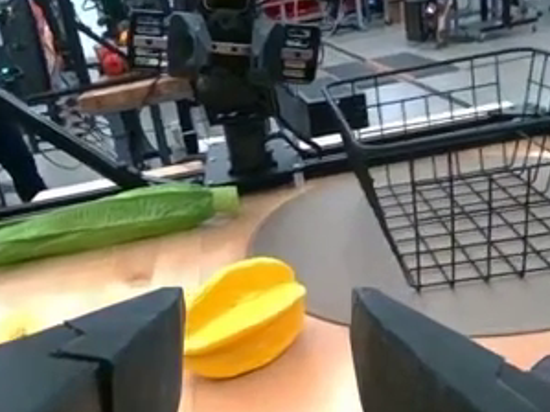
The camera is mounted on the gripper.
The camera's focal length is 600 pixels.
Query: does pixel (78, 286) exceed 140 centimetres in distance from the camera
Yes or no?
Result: no
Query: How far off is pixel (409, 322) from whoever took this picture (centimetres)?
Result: 8.9 centimetres
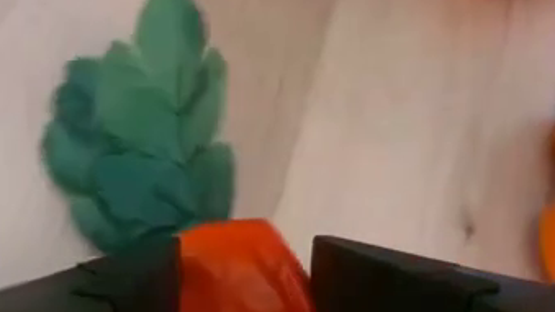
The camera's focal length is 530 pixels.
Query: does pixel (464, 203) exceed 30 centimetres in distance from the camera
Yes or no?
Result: no
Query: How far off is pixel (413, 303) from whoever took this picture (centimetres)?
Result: 7.7 centimetres
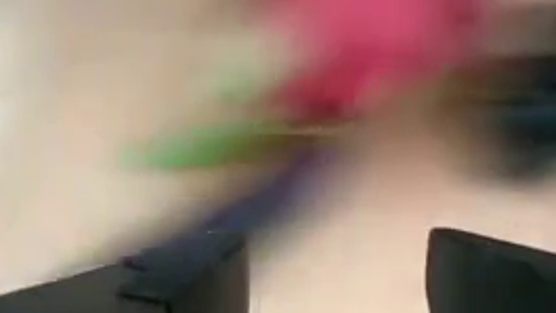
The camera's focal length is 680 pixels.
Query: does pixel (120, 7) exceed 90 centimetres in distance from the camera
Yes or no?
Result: no
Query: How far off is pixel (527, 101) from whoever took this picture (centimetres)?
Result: 30.4 centimetres
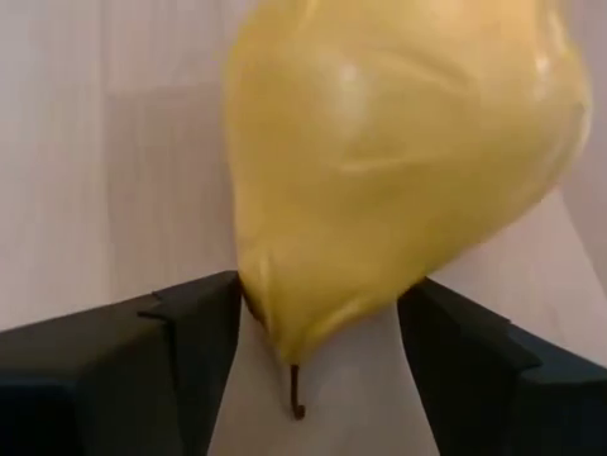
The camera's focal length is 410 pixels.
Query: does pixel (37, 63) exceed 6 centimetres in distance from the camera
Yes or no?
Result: yes
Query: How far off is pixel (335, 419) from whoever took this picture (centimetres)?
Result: 10.5 centimetres
